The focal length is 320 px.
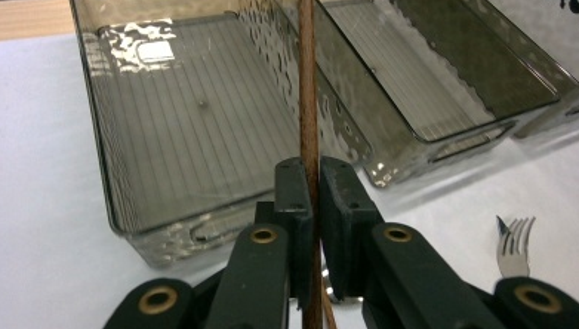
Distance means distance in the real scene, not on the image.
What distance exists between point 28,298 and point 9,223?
0.186ft

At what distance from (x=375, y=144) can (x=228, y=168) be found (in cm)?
12.1

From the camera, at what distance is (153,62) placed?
31.1cm

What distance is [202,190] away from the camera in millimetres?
251

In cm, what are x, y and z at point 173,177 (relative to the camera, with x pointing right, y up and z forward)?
(-9.2, -1.0, 25.3)

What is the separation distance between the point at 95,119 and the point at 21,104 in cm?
14.4

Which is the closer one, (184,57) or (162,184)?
(162,184)

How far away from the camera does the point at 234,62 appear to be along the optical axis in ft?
1.078

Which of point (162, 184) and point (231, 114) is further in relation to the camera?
point (231, 114)

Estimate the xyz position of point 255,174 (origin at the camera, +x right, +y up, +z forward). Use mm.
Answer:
(-28, -8, 267)

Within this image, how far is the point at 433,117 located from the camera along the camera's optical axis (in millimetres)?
335

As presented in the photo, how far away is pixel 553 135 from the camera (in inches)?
14.02

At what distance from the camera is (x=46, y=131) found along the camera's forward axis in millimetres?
257

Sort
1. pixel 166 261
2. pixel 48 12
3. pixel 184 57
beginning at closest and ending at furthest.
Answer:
pixel 166 261, pixel 184 57, pixel 48 12

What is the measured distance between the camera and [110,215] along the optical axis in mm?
155

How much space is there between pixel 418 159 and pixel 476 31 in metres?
0.184

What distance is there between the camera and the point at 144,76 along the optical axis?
0.988 ft

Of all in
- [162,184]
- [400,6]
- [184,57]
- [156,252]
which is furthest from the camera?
[400,6]

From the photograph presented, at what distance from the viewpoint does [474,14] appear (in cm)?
32.7

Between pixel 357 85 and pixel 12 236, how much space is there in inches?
10.62

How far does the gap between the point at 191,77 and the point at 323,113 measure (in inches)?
5.62

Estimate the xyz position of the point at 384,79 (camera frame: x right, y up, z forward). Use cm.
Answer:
(10.4, 9.4, 35.3)

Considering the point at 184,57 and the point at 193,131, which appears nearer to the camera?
the point at 193,131
